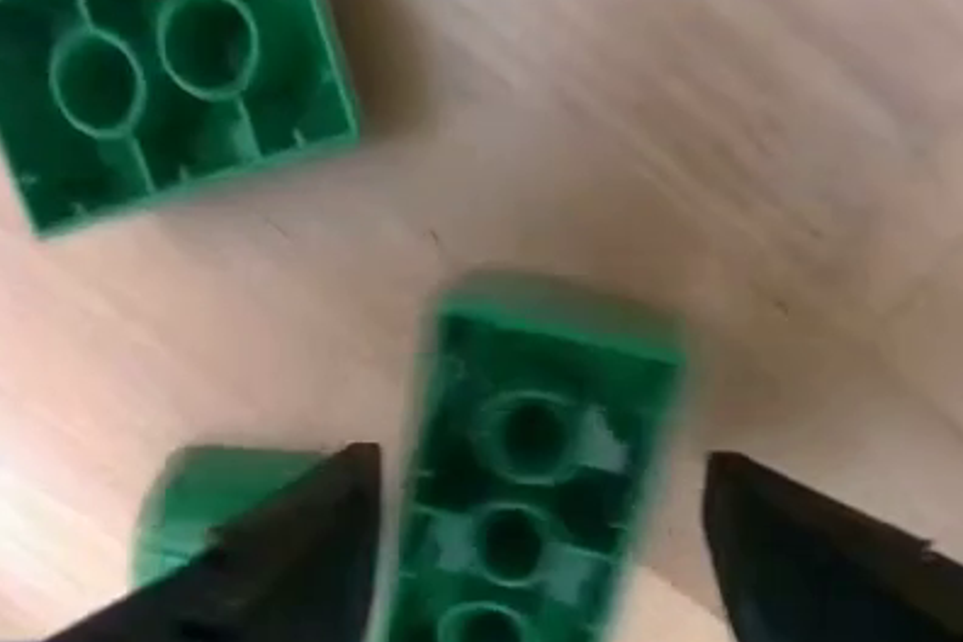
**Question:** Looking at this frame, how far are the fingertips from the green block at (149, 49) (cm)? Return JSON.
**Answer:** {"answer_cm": 7.7}

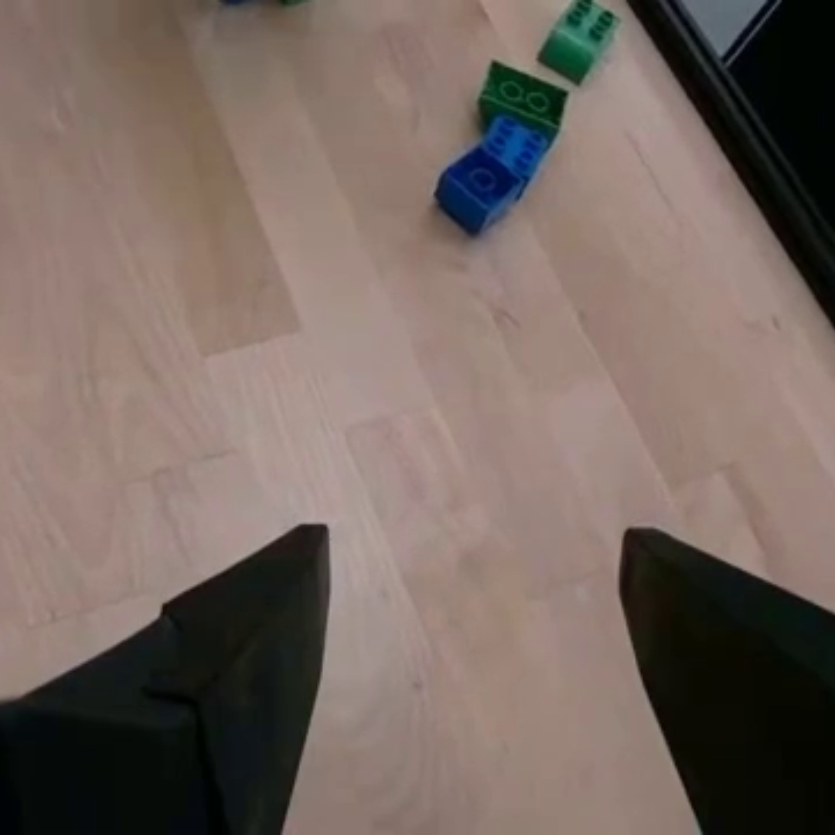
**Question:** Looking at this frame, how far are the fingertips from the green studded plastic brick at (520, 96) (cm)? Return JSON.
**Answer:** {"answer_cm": 37.1}

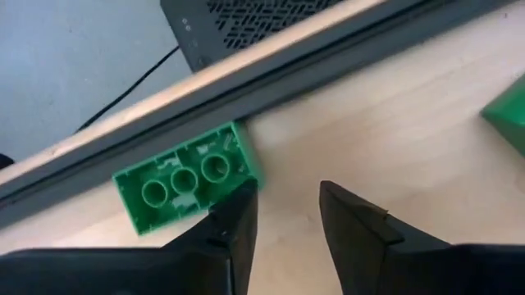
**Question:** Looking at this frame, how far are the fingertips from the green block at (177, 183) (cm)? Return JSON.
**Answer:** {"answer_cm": 5.1}

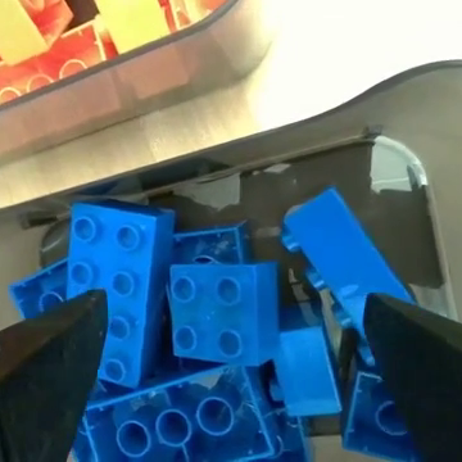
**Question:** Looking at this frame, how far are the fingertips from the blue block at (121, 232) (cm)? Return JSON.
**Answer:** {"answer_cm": 5.3}

